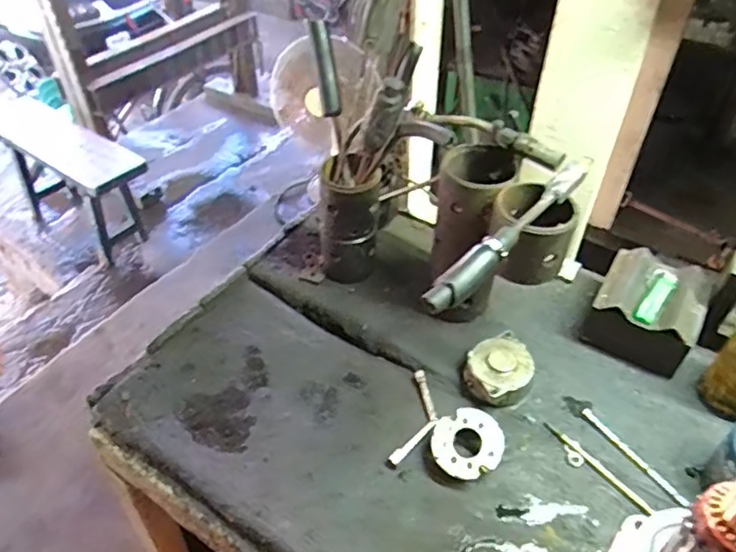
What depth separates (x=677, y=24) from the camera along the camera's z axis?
1014mm

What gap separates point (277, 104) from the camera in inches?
94.97

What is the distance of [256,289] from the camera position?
0.863 m

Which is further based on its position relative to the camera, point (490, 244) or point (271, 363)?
point (271, 363)

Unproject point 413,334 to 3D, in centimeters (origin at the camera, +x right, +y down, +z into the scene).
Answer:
(6.3, 8.1, 81.8)

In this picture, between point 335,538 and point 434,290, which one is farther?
point 335,538

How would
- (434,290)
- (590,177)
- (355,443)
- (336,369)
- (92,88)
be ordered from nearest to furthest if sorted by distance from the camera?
1. (434,290)
2. (355,443)
3. (336,369)
4. (590,177)
5. (92,88)

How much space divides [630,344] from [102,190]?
7.001 ft

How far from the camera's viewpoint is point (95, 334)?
1982 millimetres

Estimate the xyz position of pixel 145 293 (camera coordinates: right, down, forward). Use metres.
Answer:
(-0.806, 0.062, 2.128)

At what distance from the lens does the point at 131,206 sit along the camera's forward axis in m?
2.589

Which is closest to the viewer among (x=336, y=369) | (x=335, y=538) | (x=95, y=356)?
(x=335, y=538)

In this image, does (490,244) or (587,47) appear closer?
(490,244)

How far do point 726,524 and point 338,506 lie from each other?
1.323 feet

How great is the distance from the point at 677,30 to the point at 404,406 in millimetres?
822

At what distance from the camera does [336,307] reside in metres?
0.854

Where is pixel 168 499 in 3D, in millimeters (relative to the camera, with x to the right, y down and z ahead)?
(-231, 260, 682)

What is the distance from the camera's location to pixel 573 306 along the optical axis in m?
0.868

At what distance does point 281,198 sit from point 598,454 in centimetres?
203.3

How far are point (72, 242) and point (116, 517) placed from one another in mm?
1558

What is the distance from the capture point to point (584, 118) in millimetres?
872

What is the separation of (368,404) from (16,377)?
73.90 inches

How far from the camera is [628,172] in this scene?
3.989ft
